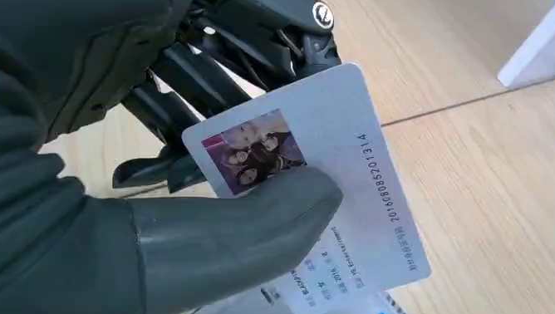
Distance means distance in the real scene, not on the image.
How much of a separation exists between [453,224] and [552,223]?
0.088 m

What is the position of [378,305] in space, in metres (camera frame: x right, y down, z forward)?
(0.050, 0.074, 0.172)

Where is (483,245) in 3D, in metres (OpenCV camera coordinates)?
(0.141, 0.060, 0.232)

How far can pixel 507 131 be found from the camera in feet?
0.985

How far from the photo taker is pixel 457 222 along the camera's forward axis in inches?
9.44

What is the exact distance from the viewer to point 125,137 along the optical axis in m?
0.233

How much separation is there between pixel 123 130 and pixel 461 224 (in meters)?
0.233

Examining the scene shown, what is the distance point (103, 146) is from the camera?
226 mm

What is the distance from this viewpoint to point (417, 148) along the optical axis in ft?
0.888

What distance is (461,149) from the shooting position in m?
0.279

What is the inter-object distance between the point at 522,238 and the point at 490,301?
0.061m

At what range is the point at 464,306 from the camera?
206 mm

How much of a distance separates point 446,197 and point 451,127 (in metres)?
0.071

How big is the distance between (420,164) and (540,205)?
10.2cm

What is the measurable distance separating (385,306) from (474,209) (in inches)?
4.80

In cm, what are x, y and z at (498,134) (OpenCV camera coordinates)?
(19.1, -1.9, 29.7)

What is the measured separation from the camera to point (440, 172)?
26.2 centimetres

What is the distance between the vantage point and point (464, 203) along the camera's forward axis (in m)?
0.250
